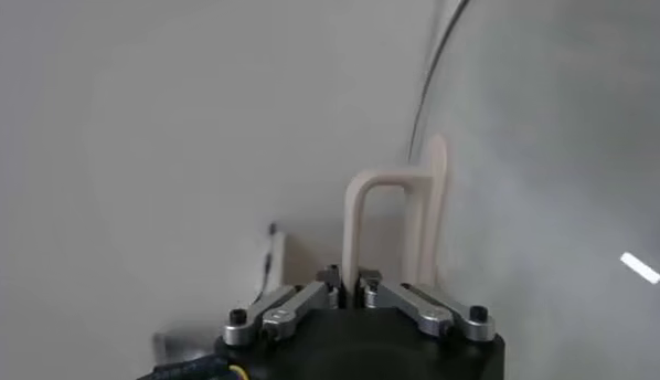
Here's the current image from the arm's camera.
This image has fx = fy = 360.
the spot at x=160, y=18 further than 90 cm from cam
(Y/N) N
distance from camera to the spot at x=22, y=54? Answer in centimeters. ~47.3 cm
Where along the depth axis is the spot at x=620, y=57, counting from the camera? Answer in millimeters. ~216 mm
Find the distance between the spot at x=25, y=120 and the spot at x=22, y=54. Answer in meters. ~0.095 m
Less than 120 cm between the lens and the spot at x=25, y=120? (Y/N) Y
